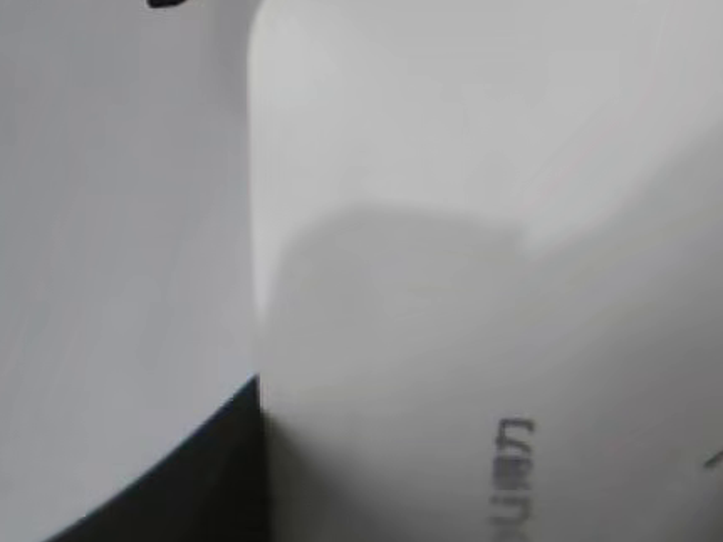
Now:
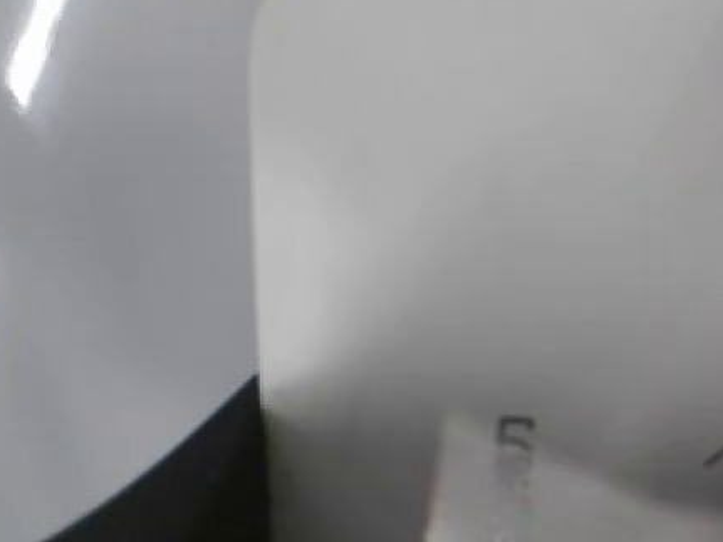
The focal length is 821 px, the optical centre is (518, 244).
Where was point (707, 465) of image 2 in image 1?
moved
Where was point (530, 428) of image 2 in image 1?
moved
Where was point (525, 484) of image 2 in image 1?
moved
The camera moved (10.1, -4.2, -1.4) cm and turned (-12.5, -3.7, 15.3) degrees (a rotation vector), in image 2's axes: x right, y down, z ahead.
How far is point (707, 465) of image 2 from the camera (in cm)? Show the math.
Same point in image 1: it moved, so can't triangulate
Depth ≈ 9.6 cm
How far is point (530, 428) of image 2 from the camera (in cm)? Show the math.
Same point in image 1: it moved, so can't triangulate
Depth ≈ 9.6 cm
